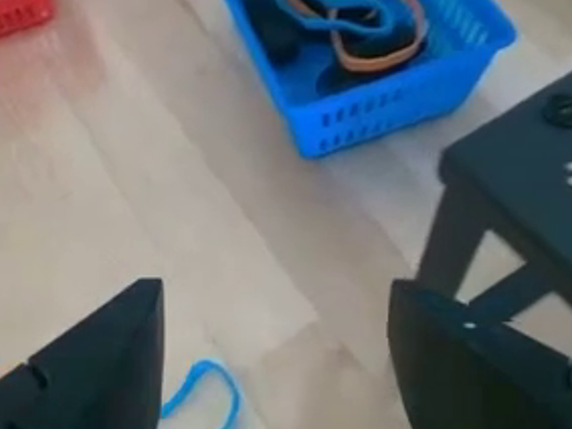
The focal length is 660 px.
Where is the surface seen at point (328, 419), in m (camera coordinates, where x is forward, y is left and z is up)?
(0.274, -0.016, -0.084)

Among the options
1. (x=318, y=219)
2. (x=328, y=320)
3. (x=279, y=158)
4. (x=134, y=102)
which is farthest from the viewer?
(x=134, y=102)

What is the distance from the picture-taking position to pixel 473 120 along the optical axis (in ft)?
1.147

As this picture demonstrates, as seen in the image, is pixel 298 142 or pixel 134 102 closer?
pixel 298 142

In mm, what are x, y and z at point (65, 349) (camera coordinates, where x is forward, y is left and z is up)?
(76, 26, -16)

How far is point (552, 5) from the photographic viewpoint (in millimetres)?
389

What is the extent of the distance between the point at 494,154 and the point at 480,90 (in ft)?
0.726

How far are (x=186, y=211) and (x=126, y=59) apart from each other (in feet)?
0.395

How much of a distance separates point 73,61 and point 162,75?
6.1cm

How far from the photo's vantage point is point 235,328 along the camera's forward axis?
297 millimetres

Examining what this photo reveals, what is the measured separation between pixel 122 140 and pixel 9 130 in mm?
71

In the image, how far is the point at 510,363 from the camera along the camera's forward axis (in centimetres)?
7.7

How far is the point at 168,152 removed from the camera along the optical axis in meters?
0.352

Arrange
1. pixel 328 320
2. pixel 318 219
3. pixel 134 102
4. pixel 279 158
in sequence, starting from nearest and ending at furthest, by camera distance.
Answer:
1. pixel 328 320
2. pixel 318 219
3. pixel 279 158
4. pixel 134 102

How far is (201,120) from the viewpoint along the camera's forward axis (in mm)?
362

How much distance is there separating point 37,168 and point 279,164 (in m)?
0.135

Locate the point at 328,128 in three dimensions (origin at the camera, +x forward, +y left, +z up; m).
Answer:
(0.315, -0.019, 0.041)

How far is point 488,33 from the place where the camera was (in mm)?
316

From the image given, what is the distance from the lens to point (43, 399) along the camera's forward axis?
0.209ft

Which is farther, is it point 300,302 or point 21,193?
point 21,193

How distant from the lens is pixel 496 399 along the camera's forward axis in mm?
77

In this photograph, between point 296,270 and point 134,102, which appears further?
point 134,102
